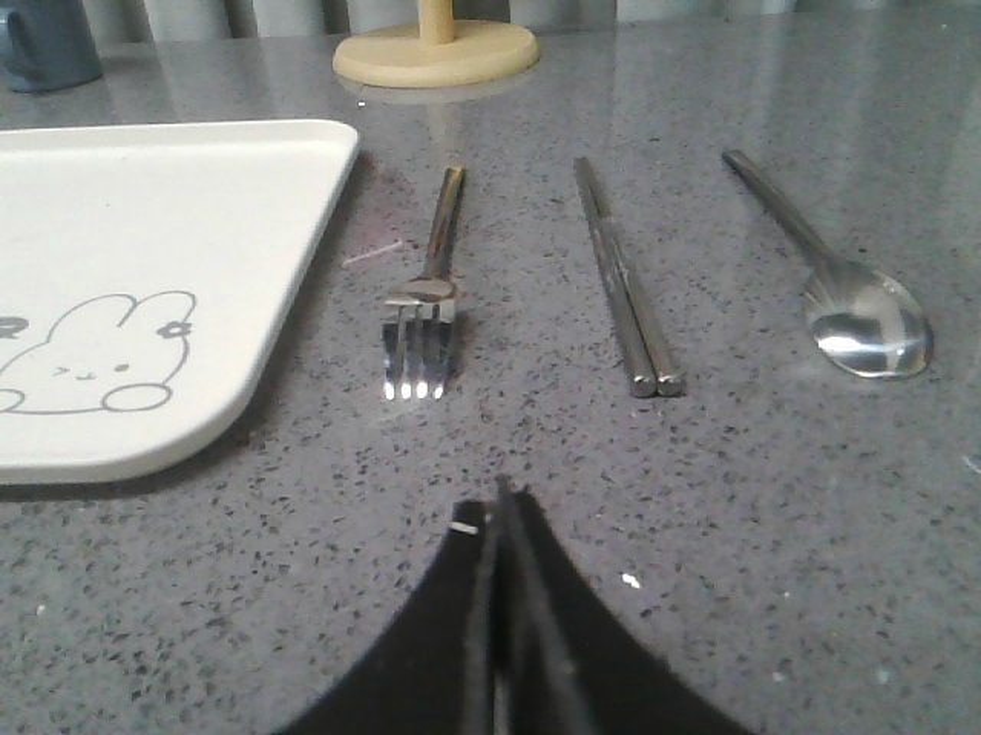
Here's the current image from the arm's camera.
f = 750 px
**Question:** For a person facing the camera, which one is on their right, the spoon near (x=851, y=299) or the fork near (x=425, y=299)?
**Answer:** the fork

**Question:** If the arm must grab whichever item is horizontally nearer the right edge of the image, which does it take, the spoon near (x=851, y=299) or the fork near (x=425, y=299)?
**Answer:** the spoon

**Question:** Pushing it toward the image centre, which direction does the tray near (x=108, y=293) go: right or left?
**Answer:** right

